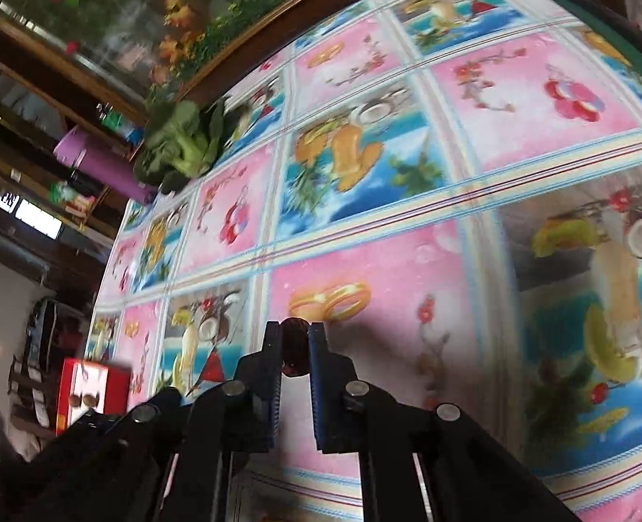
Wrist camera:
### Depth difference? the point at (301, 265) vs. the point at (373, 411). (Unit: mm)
114

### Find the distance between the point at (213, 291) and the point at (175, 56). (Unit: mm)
1198

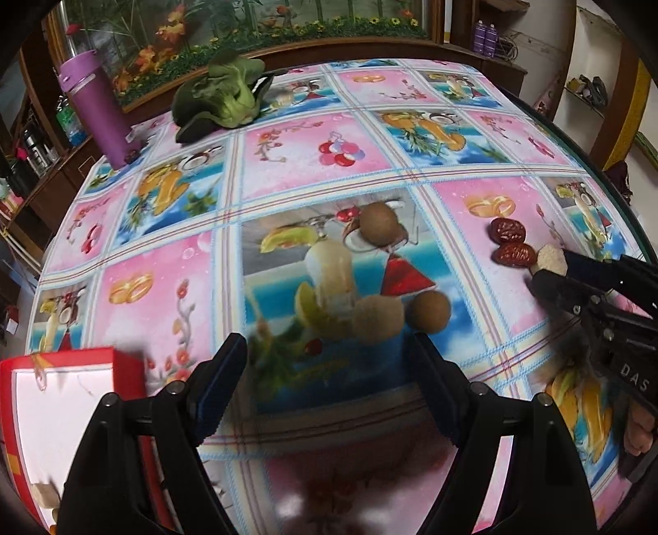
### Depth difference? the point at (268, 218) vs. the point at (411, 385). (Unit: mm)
60

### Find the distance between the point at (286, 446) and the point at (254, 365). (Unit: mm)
44

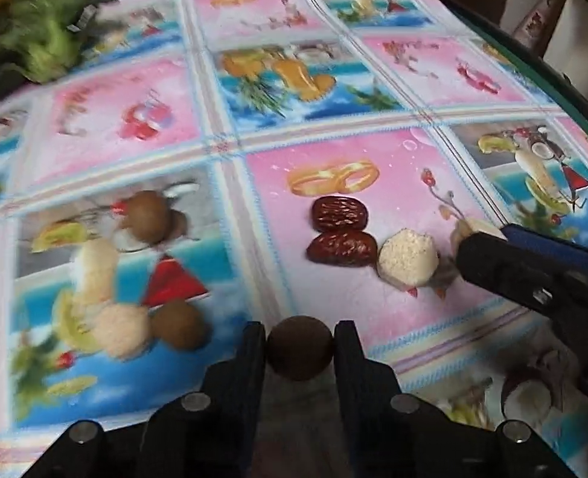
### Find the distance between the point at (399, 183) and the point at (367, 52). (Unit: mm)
160

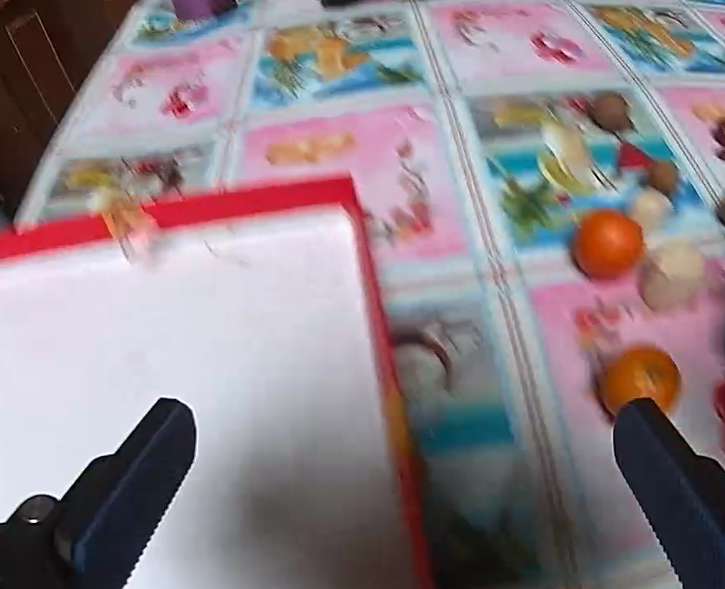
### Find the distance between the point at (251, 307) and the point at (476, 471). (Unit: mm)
118

